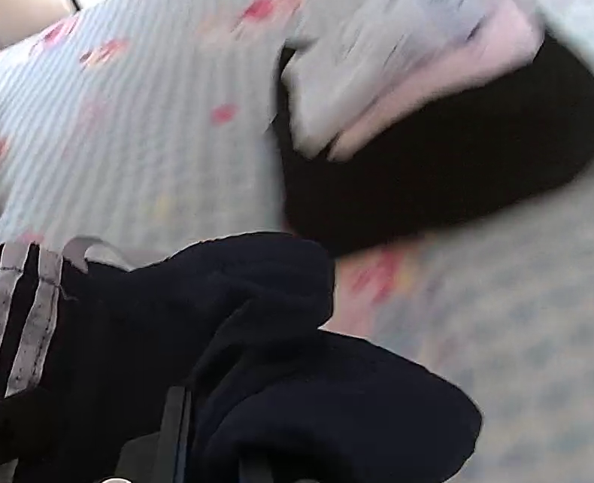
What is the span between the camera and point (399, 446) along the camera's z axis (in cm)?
9.4

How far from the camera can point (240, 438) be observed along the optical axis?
0.294 feet

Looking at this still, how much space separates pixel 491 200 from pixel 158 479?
1.018 feet

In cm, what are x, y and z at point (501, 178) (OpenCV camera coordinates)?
(15.0, -4.7, 31.2)

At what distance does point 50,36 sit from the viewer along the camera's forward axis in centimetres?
105.8

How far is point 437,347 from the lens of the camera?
0.948 feet

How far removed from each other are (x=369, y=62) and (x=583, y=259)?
197 millimetres

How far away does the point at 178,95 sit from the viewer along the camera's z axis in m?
0.61

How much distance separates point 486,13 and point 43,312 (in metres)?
0.31

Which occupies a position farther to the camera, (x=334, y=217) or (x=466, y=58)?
(x=334, y=217)

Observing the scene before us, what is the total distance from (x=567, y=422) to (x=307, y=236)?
0.23 metres

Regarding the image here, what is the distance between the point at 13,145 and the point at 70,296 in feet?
2.34

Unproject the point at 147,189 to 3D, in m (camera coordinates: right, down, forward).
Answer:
(-0.160, -0.058, 0.483)

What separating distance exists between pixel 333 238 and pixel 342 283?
35 mm

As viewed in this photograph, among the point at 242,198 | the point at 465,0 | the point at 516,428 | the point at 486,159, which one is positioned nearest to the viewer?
the point at 516,428

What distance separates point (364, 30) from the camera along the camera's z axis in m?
0.33

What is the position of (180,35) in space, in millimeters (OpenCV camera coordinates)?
(-195, -378, 766)

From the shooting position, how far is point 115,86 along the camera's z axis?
70.3 centimetres

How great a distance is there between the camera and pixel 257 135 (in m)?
0.50

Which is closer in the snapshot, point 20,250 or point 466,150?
point 20,250

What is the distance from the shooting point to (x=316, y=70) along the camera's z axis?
369mm

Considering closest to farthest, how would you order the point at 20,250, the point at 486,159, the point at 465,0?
the point at 20,250 → the point at 465,0 → the point at 486,159

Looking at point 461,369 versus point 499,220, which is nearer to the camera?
point 461,369
